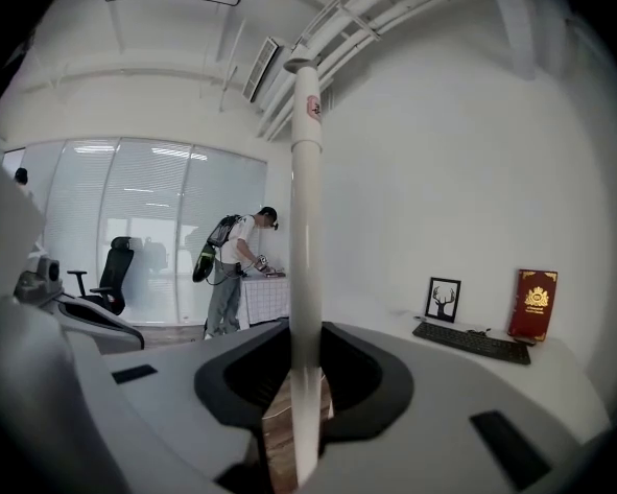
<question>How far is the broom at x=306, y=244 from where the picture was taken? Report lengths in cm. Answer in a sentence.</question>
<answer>The z-distance from the camera to the broom at x=306, y=244 is 9.4 cm.</answer>
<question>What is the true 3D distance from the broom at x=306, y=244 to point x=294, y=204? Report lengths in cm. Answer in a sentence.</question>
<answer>Point x=294, y=204 lies at a distance from the broom at x=306, y=244 of about 2.7 cm.</answer>
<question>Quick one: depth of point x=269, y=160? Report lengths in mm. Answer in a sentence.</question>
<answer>Looking through the camera, point x=269, y=160 is about 2159 mm away.</answer>
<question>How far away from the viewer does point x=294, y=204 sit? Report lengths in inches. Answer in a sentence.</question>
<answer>In camera coordinates, point x=294, y=204 has a depth of 3.8 in.</answer>
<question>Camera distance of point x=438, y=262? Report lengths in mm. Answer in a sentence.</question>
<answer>The depth of point x=438, y=262 is 645 mm.</answer>
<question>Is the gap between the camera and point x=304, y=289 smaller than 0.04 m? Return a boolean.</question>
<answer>false</answer>
